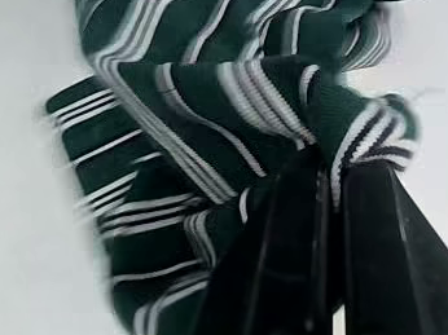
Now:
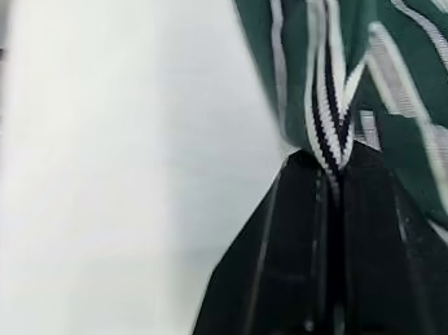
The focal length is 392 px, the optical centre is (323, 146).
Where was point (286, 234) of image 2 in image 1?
on the gripper
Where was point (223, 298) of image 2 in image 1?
on the gripper
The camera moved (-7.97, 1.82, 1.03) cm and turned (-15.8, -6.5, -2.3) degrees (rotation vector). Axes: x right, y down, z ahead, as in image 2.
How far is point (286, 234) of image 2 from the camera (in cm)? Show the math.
Same point in image 1: it moves with the camera, so can't triangulate
Depth: about 6.3 cm
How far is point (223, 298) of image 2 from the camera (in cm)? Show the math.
Same point in image 1: it moves with the camera, so can't triangulate
Depth: about 5.8 cm
